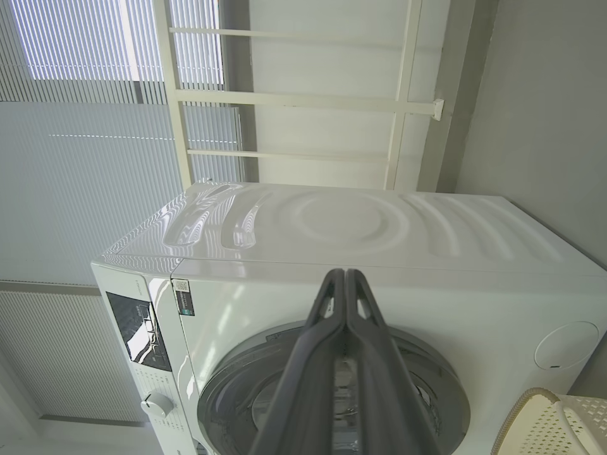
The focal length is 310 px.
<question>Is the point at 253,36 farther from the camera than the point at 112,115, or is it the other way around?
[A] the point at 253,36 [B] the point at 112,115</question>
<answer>B</answer>
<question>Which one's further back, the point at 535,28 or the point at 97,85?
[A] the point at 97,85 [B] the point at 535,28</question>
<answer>A</answer>
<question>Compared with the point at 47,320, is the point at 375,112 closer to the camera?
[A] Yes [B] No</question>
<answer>A</answer>
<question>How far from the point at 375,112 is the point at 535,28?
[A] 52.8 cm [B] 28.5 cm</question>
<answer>A</answer>
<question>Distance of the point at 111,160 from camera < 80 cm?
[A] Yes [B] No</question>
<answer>B</answer>
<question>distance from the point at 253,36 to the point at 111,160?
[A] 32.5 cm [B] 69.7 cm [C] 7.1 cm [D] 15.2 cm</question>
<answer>B</answer>
